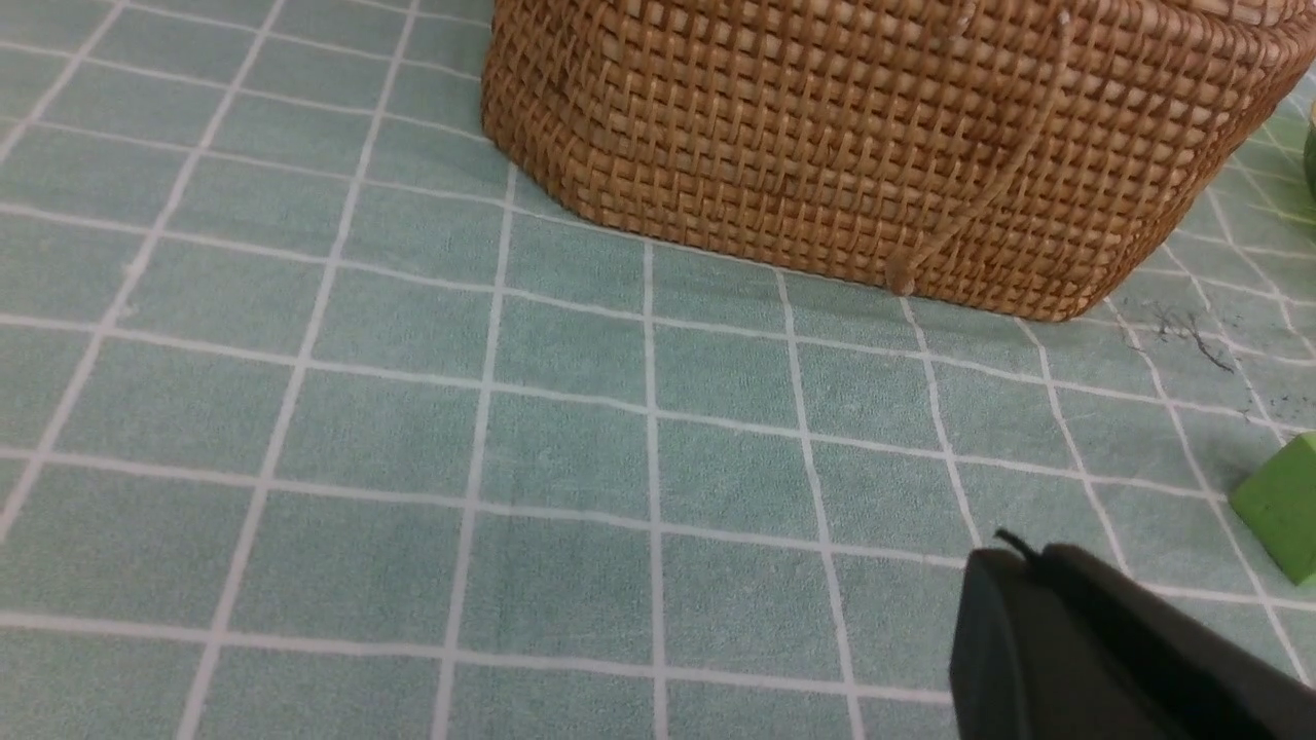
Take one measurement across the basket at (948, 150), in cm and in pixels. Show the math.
Physical size ≈ 24.8 cm
Edge pixels: (512, 160), (1223, 160)
Size in pixels = 1223 - 512 = 711 px
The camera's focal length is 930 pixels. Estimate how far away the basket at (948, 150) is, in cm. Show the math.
Distance = focal length * physical size / size in pixels = 930 * 24.8 / 711 = 32.4 cm
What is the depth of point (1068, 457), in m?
0.330
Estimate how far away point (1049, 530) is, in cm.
30.1
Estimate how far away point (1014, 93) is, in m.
0.293
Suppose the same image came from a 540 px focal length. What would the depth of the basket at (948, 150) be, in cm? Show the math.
Distance = focal length * physical size / size in pixels = 540 * 24.8 / 711 = 18.8 cm
